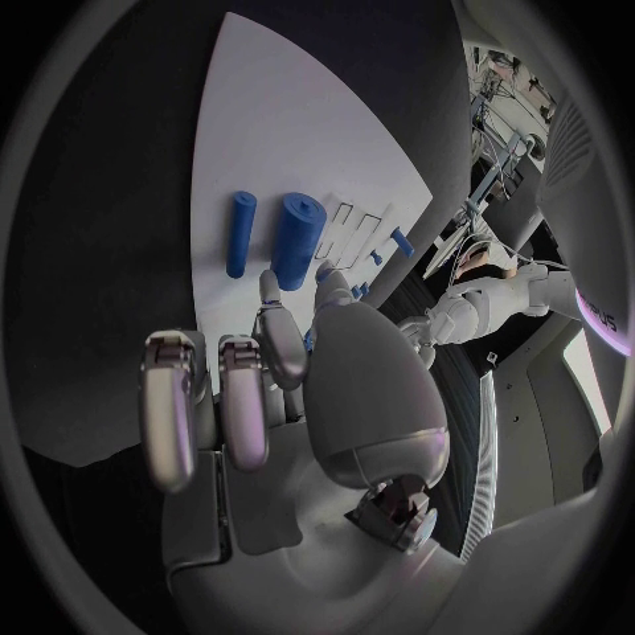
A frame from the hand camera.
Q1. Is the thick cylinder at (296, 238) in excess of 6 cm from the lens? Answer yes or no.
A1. yes

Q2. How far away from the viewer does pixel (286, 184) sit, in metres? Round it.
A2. 0.11 m

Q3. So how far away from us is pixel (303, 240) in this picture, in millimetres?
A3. 117 mm

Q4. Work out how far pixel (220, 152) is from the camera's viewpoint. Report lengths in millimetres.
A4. 73 mm

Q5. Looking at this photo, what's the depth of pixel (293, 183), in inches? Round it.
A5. 5 in

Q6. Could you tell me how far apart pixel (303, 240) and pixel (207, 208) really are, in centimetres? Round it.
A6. 7 cm

